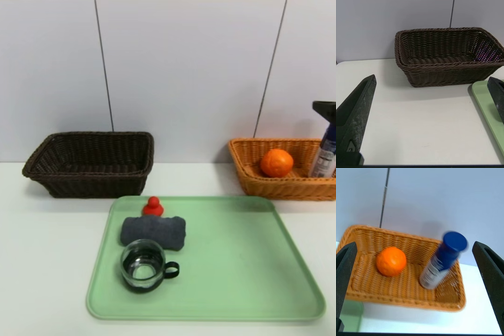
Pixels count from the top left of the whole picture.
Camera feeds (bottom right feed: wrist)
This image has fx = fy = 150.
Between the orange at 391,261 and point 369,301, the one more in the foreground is point 369,301.
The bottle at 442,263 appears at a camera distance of 12.5 inches.
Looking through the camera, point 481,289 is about 19.2 inches away.
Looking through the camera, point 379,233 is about 15.6 inches away.
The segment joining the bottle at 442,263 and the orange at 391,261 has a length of 4.6 inches.
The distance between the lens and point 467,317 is 16.1 inches.
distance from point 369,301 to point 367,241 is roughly 7.4 inches
